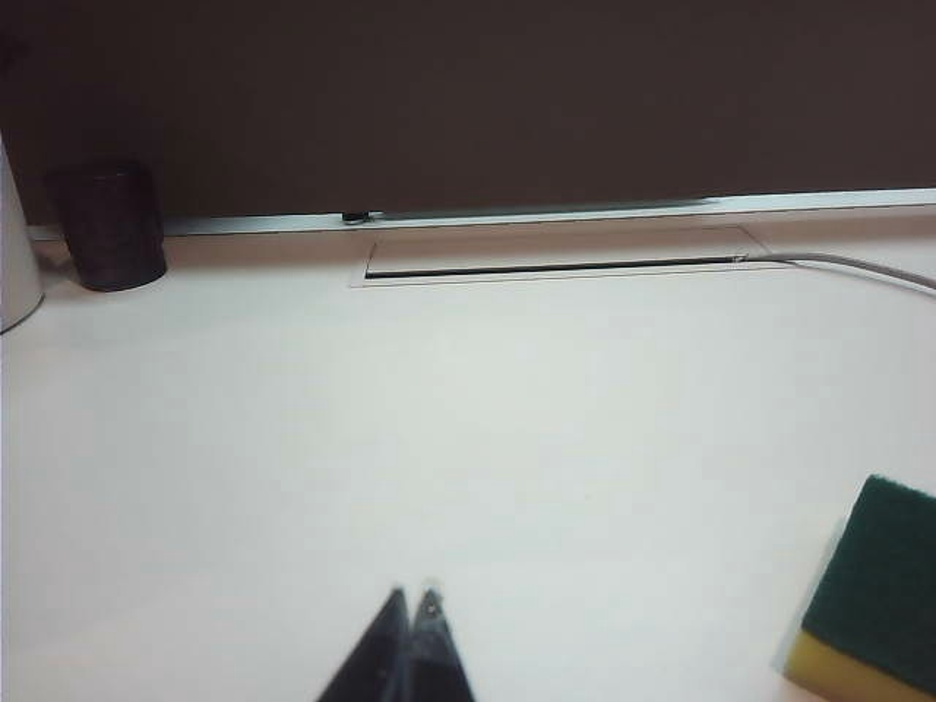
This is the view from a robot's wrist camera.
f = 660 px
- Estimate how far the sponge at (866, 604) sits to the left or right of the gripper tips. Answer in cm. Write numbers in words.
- fifteen centimetres right
